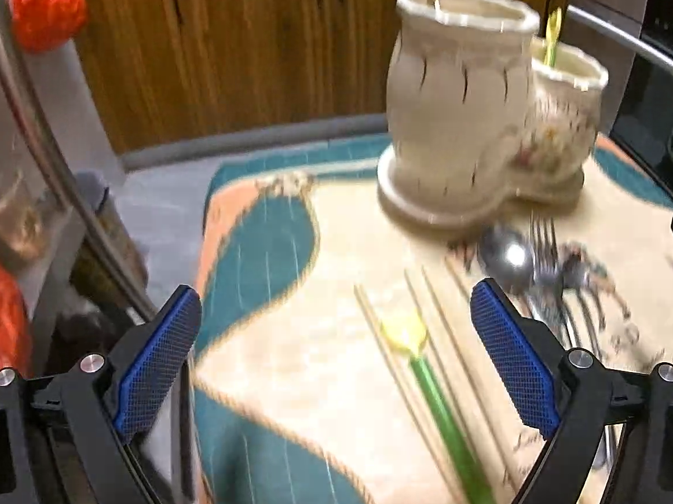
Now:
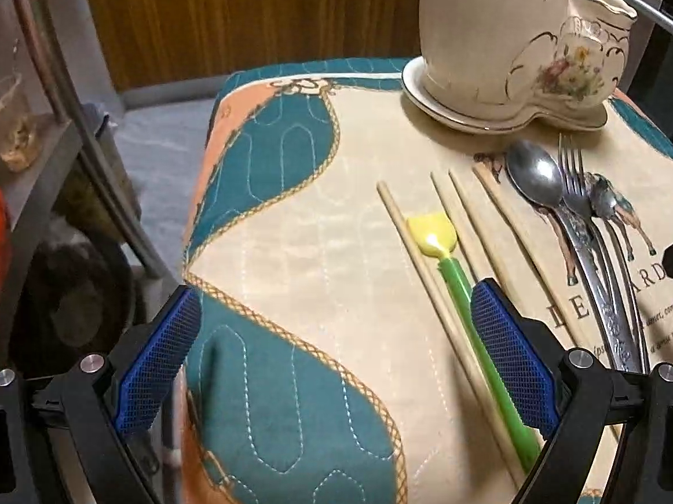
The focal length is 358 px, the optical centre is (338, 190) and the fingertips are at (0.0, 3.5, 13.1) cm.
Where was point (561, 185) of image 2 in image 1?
[532, 265]
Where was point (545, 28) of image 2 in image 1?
[508, 121]
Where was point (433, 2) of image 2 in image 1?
[397, 107]
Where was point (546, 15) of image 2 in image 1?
[508, 111]
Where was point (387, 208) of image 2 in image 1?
[363, 310]
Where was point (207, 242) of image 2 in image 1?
[207, 352]
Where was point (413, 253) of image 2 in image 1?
[386, 352]
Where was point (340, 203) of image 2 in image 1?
[321, 307]
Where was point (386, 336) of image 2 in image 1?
[363, 426]
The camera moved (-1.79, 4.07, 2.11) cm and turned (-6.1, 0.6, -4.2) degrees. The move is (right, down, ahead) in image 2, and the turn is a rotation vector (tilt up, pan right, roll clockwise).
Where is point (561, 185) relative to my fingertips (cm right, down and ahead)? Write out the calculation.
Match in image 1: (532, 265)
Lens distortion: too large to triangulate
Depth ≈ 19.7 cm
Right of the camera ≈ 14.3 cm
Down from the camera ≈ -0.3 cm
From the fingertips = (right, down, depth) − fingertips = (14.3, -0.3, 19.7) − (0.0, 3.5, 13.1) = (14.3, -3.8, 6.6) cm
Between the fingers? no
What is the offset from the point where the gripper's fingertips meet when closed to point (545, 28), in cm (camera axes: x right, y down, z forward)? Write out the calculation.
Match in image 1: (508, 121)
Lens distortion: too large to triangulate
Depth ≈ 15.9 cm
Right of the camera ≈ 11.5 cm
Down from the camera ≈ -9.0 cm
From the fingertips = (right, down, depth) − fingertips = (11.5, -9.0, 15.9) − (0.0, 3.5, 13.1) = (11.5, -12.5, 2.8) cm
Between the fingers? no
